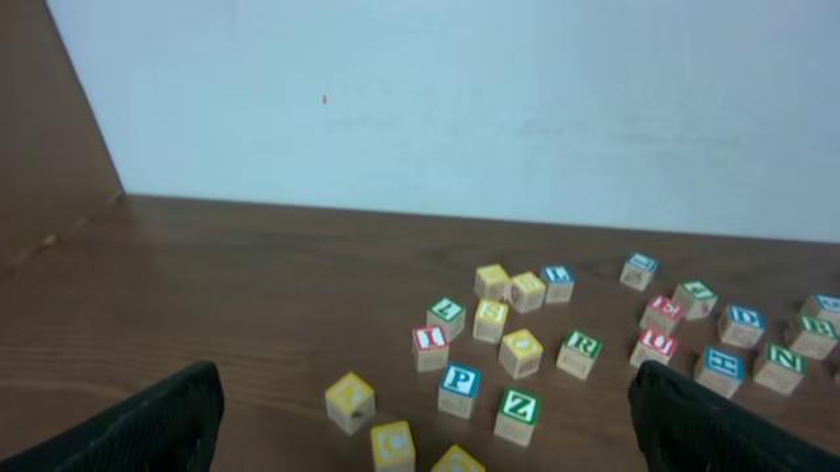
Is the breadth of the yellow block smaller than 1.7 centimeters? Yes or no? no
